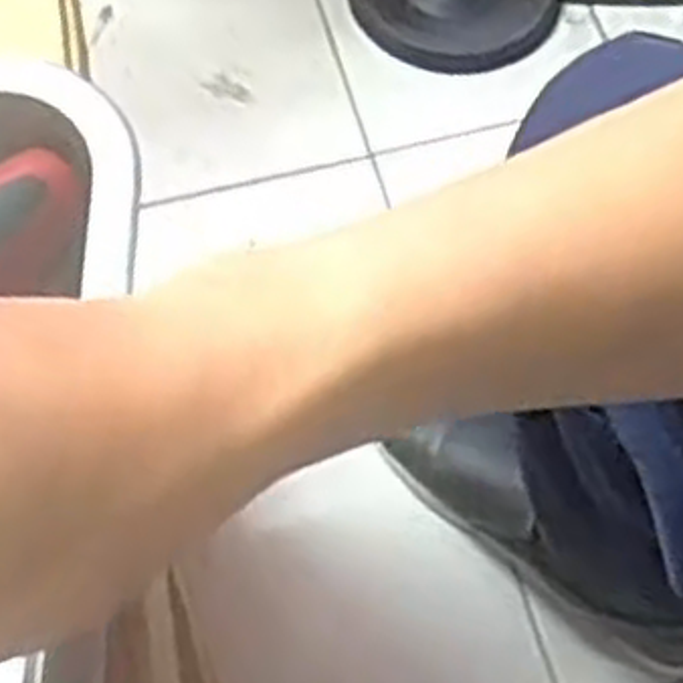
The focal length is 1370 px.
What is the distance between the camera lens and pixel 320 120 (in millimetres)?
967

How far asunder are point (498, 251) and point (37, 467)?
0.362 feet

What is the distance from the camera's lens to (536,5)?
0.99m

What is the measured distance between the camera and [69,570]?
0.24 metres

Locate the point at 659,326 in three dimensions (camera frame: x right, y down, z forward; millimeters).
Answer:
(73, -4, 315)

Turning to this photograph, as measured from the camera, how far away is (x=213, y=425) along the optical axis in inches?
10.13

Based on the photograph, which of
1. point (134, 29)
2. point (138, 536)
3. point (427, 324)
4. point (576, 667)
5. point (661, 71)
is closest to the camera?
point (138, 536)

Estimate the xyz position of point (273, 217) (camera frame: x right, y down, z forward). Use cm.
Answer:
(-4.7, -8.7, 95.8)

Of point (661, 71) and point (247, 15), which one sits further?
point (247, 15)

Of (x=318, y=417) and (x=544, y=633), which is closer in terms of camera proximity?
(x=318, y=417)

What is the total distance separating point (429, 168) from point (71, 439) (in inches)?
28.89

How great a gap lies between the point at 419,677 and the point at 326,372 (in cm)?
58.1

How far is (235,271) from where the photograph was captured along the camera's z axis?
11.21 inches

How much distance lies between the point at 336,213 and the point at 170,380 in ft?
2.31

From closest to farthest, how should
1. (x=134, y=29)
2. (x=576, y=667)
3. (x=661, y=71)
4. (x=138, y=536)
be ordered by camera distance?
(x=138, y=536)
(x=661, y=71)
(x=576, y=667)
(x=134, y=29)

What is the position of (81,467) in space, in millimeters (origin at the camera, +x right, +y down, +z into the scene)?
(-45, 22, 242)

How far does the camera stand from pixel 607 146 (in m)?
0.32

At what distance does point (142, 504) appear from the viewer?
0.25m

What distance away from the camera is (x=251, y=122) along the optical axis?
3.189 feet

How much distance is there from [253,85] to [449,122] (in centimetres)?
14.3

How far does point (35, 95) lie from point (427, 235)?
141 mm

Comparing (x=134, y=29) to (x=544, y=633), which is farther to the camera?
(x=134, y=29)

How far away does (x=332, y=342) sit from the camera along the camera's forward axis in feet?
0.89
